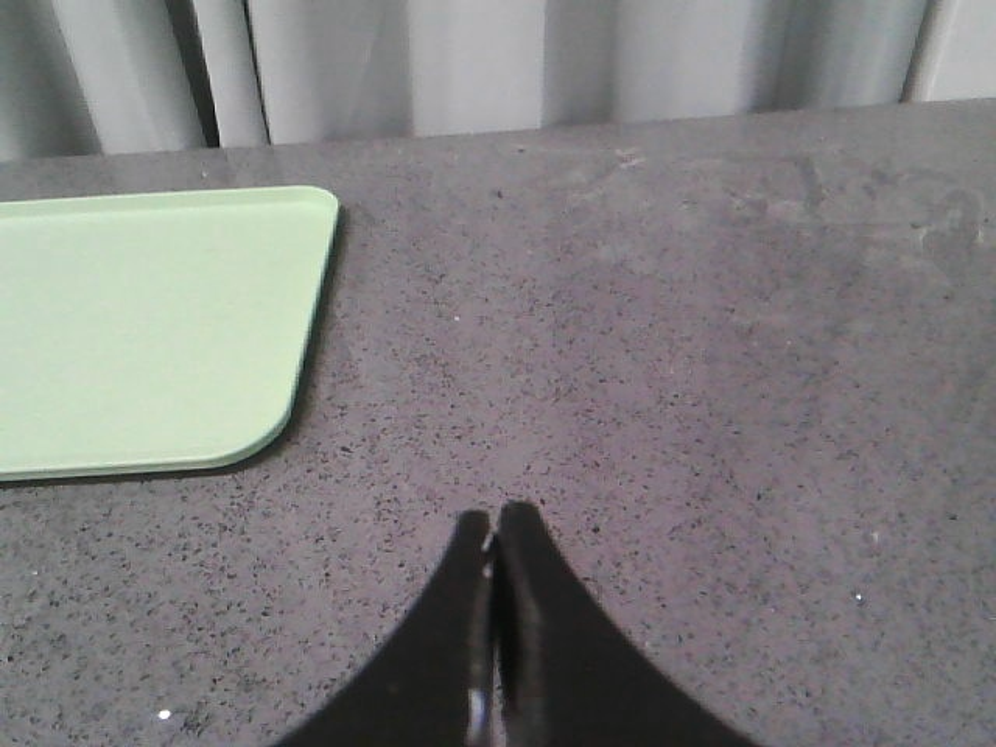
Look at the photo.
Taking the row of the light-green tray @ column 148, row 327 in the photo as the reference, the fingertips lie below it.
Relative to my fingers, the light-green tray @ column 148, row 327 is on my left.
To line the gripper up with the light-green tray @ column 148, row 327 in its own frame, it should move 20.4 cm left and 7.0 cm down.
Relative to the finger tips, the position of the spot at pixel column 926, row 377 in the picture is higher.
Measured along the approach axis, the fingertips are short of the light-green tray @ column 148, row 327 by 32.3 cm.
